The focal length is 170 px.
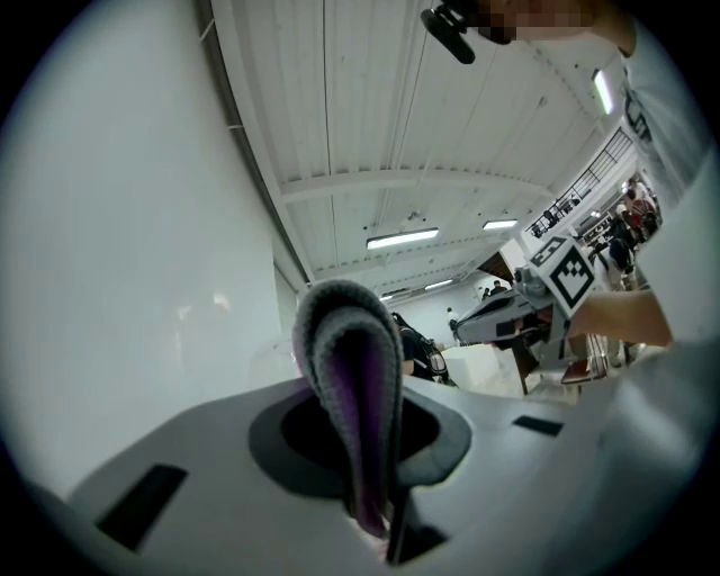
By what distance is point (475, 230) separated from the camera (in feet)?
10.875

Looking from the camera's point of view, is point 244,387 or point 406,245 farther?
point 406,245

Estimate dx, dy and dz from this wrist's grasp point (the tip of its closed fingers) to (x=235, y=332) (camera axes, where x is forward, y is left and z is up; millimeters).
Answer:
(497, 524, -133)

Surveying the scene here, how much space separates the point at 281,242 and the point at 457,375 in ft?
11.707

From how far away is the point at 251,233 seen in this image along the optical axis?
1018 millimetres

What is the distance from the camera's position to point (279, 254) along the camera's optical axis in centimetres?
188.6

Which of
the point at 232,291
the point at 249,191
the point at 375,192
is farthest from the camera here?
the point at 375,192

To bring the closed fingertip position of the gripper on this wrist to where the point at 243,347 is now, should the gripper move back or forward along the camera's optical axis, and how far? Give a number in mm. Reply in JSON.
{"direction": "forward", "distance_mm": 521}

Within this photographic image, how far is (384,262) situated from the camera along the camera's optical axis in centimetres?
334.1

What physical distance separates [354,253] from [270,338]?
2234 millimetres

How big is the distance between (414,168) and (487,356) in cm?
327.3

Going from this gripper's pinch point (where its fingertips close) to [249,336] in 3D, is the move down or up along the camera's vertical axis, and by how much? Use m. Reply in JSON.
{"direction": "down", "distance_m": 0.178}

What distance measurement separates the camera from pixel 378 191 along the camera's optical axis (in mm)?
1819

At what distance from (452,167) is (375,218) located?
1216 millimetres

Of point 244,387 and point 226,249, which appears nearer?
point 244,387

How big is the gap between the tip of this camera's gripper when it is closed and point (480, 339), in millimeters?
183

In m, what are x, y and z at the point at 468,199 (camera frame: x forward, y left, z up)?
(2.302, -1.797, 1.453)

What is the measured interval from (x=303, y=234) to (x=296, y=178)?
822 millimetres

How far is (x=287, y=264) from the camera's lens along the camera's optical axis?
213.0 centimetres

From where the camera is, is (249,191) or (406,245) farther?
(406,245)

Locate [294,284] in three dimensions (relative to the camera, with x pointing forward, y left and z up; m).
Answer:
(2.599, 1.030, 0.065)

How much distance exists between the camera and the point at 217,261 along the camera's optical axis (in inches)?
23.12

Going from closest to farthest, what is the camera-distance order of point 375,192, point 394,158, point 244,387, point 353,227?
point 244,387, point 394,158, point 375,192, point 353,227

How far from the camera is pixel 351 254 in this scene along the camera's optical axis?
291.0cm

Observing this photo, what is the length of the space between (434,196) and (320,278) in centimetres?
231.5

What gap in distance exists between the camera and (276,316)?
1145 mm

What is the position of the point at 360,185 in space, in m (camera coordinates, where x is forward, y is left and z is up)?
(1.465, -0.017, 0.983)
